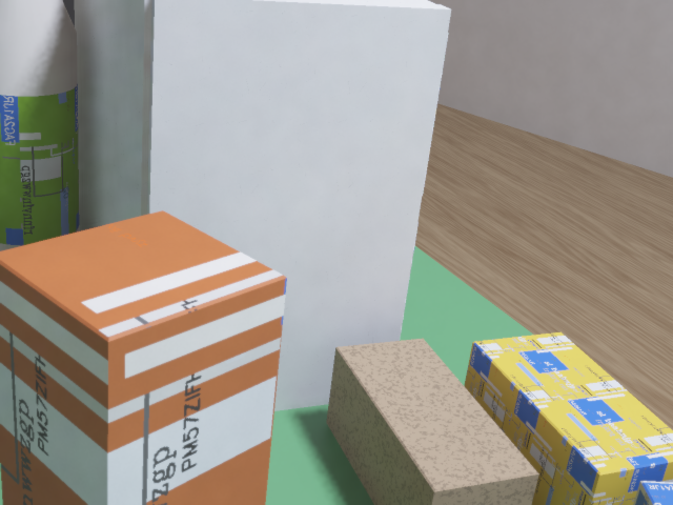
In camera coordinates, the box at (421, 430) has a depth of 47 centimetres.
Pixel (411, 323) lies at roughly 69 centimetres from the camera.
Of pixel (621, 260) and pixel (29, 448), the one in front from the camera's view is pixel (29, 448).
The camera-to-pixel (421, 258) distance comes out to 80 centimetres.
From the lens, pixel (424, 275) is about 77 centimetres away.
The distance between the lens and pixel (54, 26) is 60 centimetres.
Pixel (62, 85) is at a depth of 62 centimetres.
